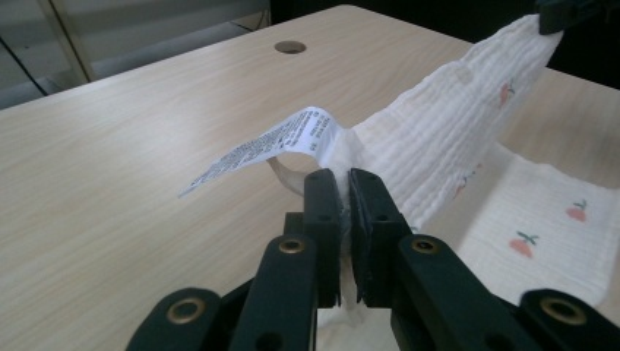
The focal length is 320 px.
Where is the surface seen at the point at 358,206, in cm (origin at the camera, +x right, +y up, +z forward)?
(1.3, -0.8, 8.5)

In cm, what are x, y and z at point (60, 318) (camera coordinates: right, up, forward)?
(-15.4, -8.8, 19.4)

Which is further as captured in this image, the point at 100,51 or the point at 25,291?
the point at 100,51

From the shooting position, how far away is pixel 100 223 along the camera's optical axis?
0.245 meters

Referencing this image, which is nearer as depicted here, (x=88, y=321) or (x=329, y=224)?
(x=329, y=224)

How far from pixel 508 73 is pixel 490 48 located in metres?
0.021

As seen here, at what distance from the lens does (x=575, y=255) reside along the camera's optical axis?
0.245 meters

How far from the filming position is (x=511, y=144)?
34.4 cm

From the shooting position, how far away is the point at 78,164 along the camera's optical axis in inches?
11.42

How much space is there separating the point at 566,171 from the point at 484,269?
17.1 cm

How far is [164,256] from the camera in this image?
228 millimetres

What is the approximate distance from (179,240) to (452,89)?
8.34 inches

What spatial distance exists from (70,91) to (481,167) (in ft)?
1.537

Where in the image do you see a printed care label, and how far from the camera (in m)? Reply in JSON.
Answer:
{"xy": [269, 142], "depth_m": 0.113}

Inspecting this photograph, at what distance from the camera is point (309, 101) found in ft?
1.260

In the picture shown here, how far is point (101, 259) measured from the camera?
0.224 m

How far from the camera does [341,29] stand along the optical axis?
555 millimetres

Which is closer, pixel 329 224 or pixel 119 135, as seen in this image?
pixel 329 224
